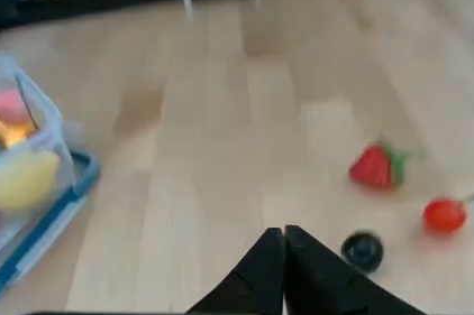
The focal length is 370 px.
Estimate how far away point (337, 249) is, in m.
0.240
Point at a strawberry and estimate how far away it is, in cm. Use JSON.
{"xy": [377, 167], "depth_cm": 25.8}
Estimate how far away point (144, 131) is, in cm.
35.2
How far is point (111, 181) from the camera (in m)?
0.312
